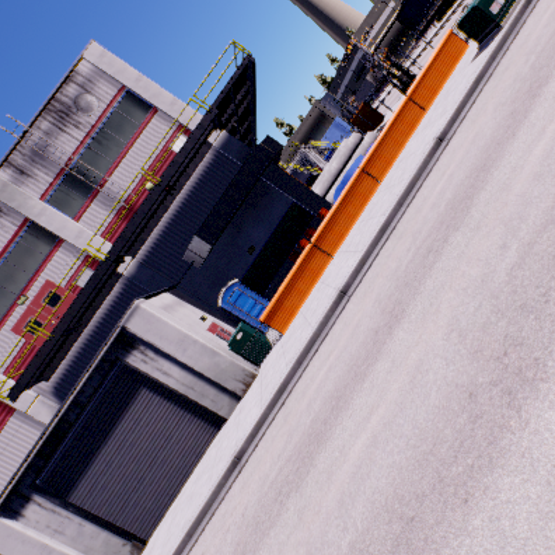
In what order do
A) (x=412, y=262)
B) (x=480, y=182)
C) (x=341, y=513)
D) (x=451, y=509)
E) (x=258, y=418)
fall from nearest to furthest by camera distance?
(x=451, y=509) → (x=341, y=513) → (x=480, y=182) → (x=412, y=262) → (x=258, y=418)

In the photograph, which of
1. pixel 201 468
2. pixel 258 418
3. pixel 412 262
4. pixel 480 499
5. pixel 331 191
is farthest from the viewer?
pixel 331 191

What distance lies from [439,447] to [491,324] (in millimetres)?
1437

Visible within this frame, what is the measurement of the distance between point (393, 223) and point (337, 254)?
447 cm

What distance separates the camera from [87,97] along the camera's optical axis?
2353 centimetres

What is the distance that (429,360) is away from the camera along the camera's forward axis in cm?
561

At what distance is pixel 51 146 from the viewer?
77.6ft

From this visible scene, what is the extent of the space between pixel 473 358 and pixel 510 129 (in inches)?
200

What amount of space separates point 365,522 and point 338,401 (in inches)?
118

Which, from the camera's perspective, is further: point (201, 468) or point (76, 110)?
point (76, 110)

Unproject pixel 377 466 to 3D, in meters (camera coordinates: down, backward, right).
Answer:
(2.25, -5.38, 1.23)

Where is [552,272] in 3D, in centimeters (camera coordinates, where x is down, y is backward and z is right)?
(-5, -420, 280)

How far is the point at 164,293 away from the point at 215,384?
629cm

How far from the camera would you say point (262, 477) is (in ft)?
31.4

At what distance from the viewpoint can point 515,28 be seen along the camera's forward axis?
11567 millimetres

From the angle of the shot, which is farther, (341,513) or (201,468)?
(201,468)

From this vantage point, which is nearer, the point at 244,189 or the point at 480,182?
the point at 480,182

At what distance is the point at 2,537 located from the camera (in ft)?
53.4

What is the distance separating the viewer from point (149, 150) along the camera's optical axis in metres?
23.8

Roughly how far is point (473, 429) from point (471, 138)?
7683 mm

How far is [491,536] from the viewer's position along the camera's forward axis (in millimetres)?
3229

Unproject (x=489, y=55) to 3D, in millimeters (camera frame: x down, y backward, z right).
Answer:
(-6278, -11604, 5990)

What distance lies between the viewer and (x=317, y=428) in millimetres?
8157
